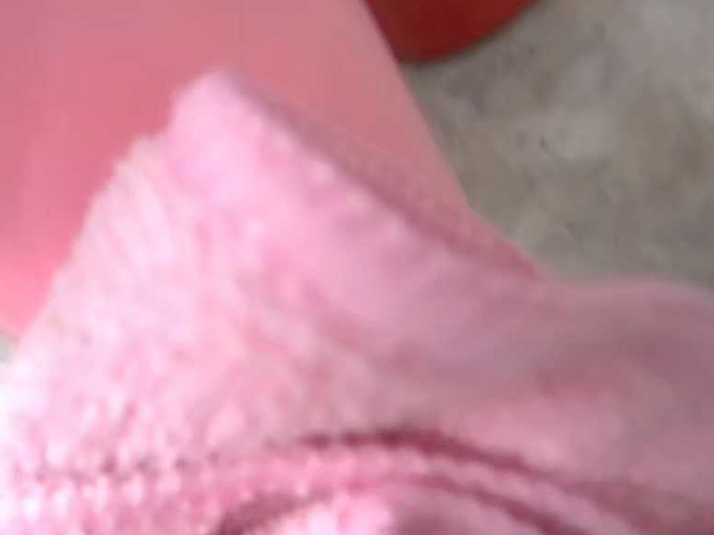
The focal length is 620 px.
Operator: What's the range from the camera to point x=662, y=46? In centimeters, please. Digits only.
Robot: 21.4
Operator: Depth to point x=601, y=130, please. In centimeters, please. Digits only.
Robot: 20.9
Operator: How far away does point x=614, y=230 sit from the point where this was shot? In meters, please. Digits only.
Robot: 0.194
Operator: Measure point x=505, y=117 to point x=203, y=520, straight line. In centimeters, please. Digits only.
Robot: 19.1
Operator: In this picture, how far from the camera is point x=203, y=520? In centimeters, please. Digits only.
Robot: 5.0
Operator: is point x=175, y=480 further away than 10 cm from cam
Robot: no
